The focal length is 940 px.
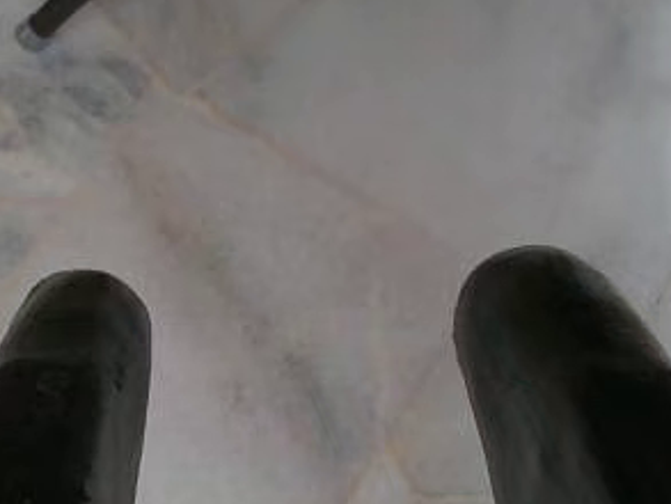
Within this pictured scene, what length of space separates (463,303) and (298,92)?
622 millimetres

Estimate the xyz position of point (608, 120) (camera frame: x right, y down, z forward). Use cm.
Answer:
(19.8, -9.7, 70.4)

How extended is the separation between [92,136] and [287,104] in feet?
0.51

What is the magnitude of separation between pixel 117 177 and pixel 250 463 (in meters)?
0.24

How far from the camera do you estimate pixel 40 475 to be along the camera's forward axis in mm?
62

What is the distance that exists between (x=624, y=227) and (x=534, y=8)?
0.18 metres

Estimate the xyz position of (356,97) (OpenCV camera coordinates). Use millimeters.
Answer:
(14, -118, 713)

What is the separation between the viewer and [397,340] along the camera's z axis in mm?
672

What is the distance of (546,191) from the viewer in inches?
27.32

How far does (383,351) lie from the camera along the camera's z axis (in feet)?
2.20

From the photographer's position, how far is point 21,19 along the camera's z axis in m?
0.74

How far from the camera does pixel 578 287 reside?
9.6 centimetres

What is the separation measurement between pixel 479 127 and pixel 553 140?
0.177 feet

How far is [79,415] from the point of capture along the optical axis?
0.225 ft

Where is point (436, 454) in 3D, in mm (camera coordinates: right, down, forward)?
(69, 142, 654)

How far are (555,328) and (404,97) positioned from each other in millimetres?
633

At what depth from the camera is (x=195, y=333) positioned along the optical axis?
68.0 cm

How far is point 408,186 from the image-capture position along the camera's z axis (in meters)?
0.70
